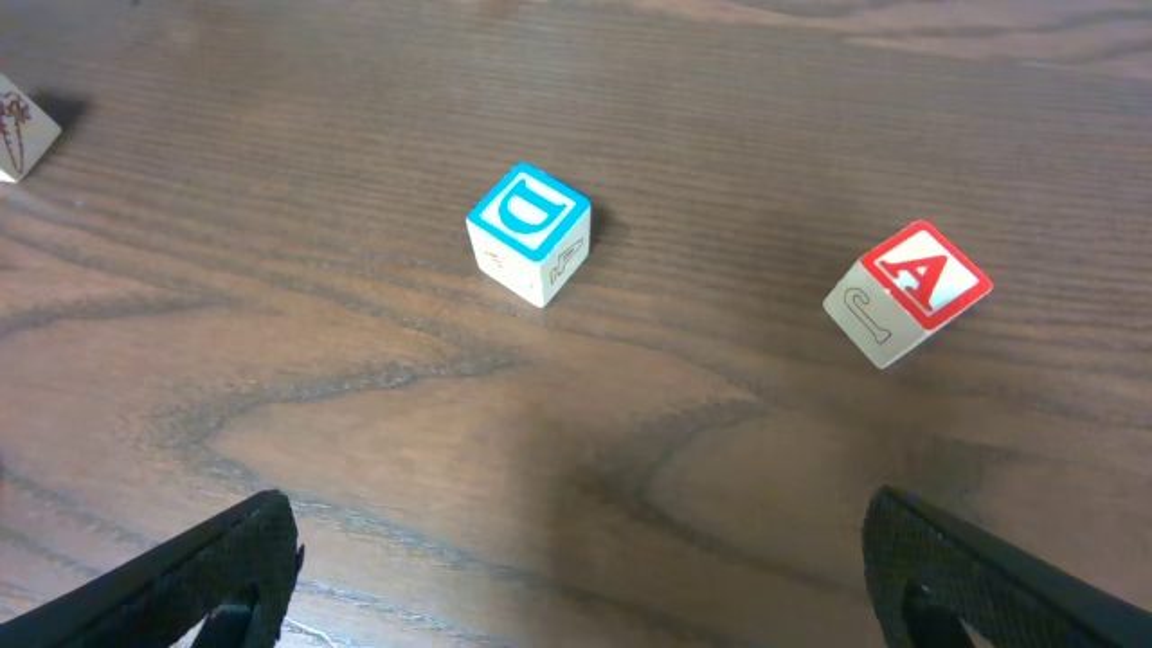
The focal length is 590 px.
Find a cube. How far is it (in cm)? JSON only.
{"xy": [33, 132], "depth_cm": 22.6}
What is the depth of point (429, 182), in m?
0.224
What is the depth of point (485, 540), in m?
0.168
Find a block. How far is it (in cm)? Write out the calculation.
Position in the image: (913, 281)
Edges: (873, 248), (935, 332)
Size in pixels = √((935 − 873)² + (332 − 248)²) = 104 px
Physical size ≈ 3.0 cm
Depth = focal length × physical size ÷ size in pixels = 590 × 3.0 ÷ 104 = 17.0 cm
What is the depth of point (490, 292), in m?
0.203
